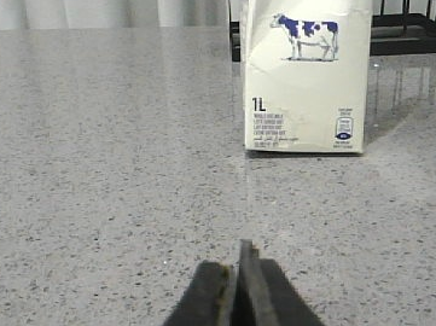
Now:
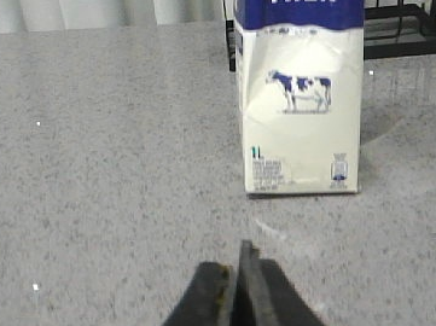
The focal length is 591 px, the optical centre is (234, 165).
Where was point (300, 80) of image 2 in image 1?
[306, 24]
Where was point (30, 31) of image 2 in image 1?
[33, 29]
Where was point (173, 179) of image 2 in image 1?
[169, 142]
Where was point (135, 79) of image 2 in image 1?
[136, 66]
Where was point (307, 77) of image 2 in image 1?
[314, 22]
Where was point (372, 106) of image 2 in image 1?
[377, 90]
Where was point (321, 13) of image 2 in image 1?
out of view
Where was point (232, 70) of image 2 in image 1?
[234, 61]
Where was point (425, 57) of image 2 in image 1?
[431, 55]
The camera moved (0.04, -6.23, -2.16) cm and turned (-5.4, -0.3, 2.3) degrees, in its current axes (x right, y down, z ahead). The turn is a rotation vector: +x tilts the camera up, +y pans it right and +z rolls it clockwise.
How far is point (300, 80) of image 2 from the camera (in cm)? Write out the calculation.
Match in image 1: (306, 24)
Lens distortion: small
With the camera's turn undone = (306, 24) rotated by (5.4, 0.3, -2.3) degrees = (304, -39)
Disparity in y = -39 − 80 = -119 px
Pixels from centre = -39 − 165 = -204 px
Depth = (focal length × move down − pixels from centre × move ahead) ÷ disparity = (591 × (-6.23) − (-204) × (-2.16)) ÷ (-119) = (-3681.93 − 440.64) ÷ (-119) = -4122.57 ÷ (-119) = 34.6 cm
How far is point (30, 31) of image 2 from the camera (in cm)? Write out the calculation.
Match in image 1: (33, 29)
Lens distortion: small
With the camera's turn undone = (33, 29) rotated by (5.4, 0.3, -2.3) degrees = (25, -22)
Disparity in y = -22 − 31 = -53 px
Pixels from centre = -22 − 165 = -187 px
Depth = (focal length × move down − pixels from centre × move ahead) ÷ disparity = (591 × (-6.23) − (-187) × (-2.16)) ÷ (-53) = (-3681.93 − 403.92) ÷ (-53) = -4085.85 ÷ (-53) = 77.1 cm
